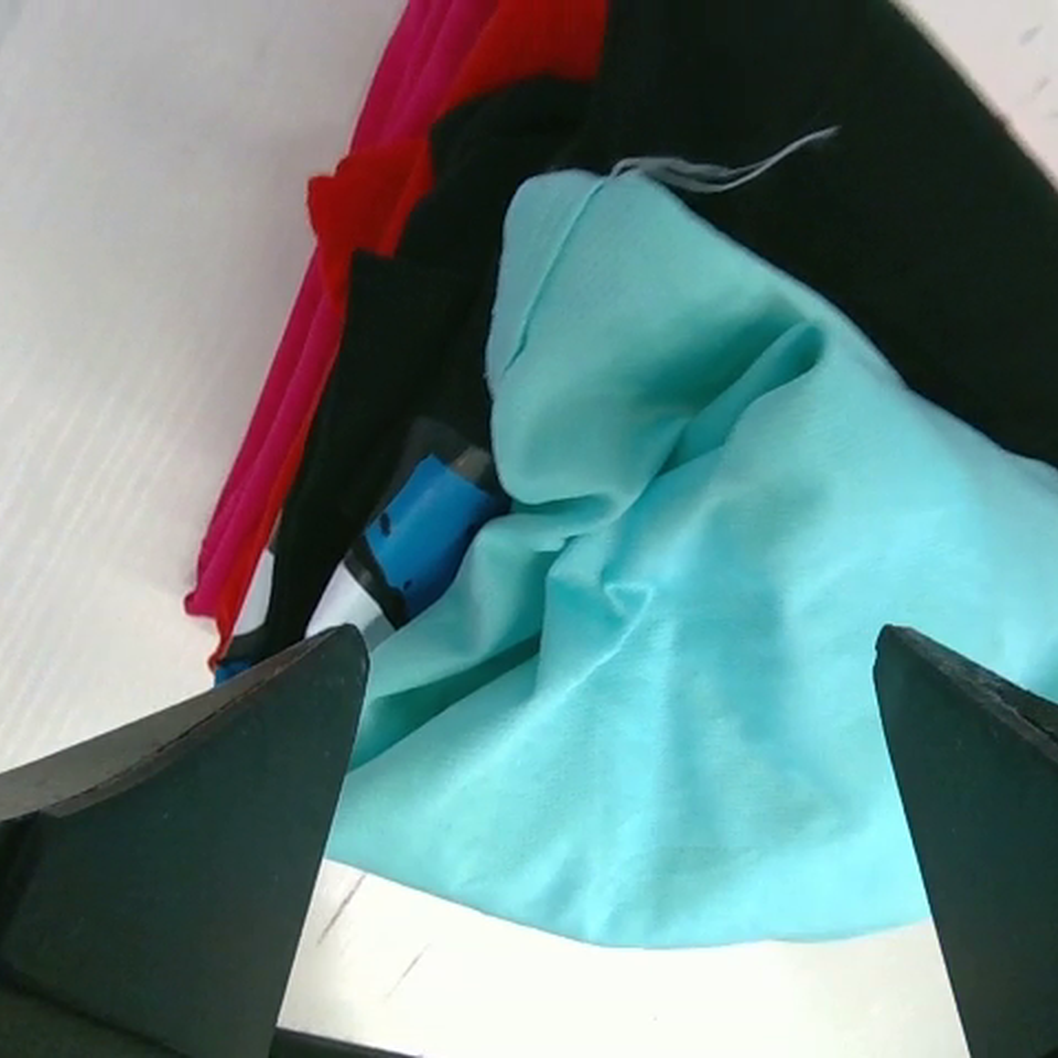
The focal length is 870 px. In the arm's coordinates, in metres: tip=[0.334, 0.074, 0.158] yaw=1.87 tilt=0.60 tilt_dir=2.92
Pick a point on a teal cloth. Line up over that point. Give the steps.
Teal cloth: pixel (754, 662)
Going straight down, the gripper lands at: (554, 550)
Offset right in the picture: about 0.043 m
Offset up in the picture: about -0.029 m
Picture right, in the arm's axes = (cos(yaw), sin(yaw)) = (cos(1.87), sin(1.87)) = (-0.295, 0.956)
Picture up, in the arm's axes = (-sin(yaw), cos(yaw)) = (-0.956, -0.295)
Move = offset right * picture right + offset up * picture up = 0.043 * (-0.295, 0.956) + (-0.029) * (-0.956, -0.295) = (0.015, 0.050) m
Target = tip + move = (0.334, 0.074) + (0.015, 0.050) = (0.349, 0.124) m
Length of the move = sqrt(0.015^2 + 0.050^2) = 0.052 m
Lined up before moving (within 0.02 m)? 0.052 >= 0.02, so no
